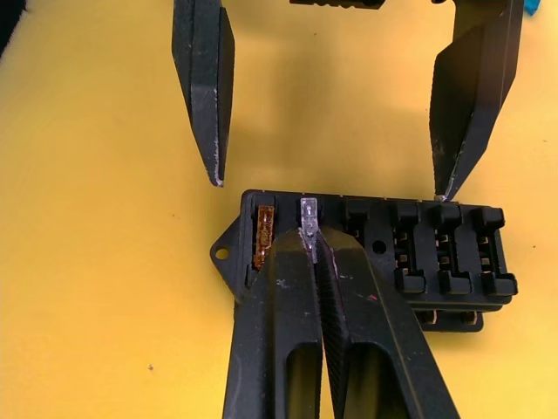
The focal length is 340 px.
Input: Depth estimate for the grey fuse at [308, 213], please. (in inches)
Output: 4 inches from the camera.
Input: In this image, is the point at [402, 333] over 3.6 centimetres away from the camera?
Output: Yes
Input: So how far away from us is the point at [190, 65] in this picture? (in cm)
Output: Approximately 10 centimetres.
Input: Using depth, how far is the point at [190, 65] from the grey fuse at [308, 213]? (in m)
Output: Around 0.06 metres.
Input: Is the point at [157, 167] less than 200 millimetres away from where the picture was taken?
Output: Yes
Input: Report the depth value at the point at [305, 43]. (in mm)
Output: Approximately 171 millimetres.
